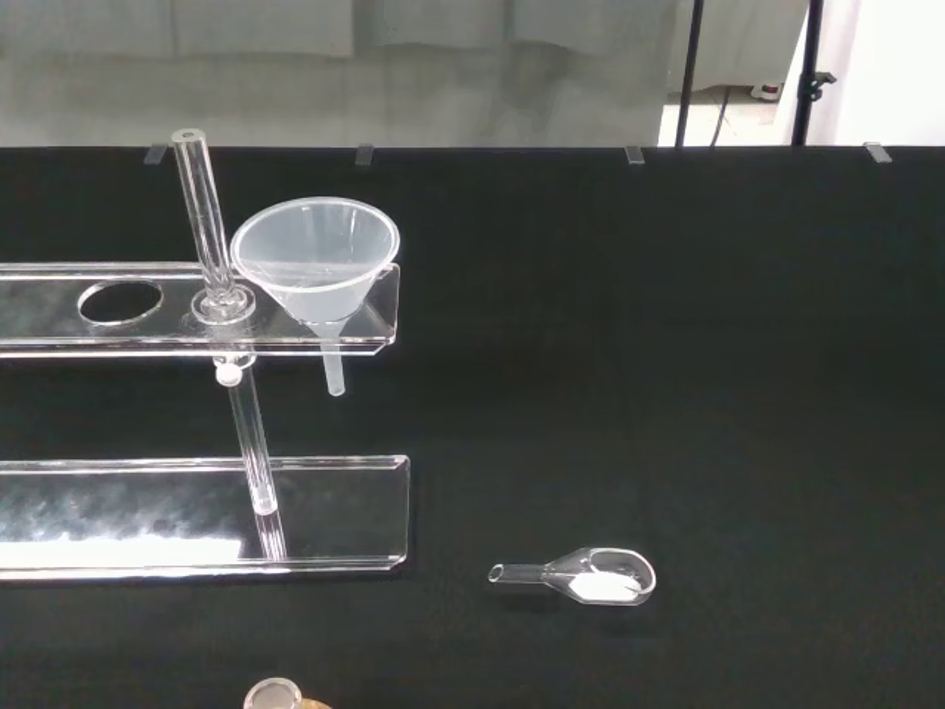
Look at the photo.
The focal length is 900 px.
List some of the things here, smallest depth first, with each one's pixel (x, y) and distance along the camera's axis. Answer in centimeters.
clear acrylic funnel stand: [313, 276], 52.5 cm
clear plastic funnel: [319, 259], 52.8 cm
clear glass scoop: [603, 576], 58.7 cm
black tripod stand: [811, 83], 129.5 cm

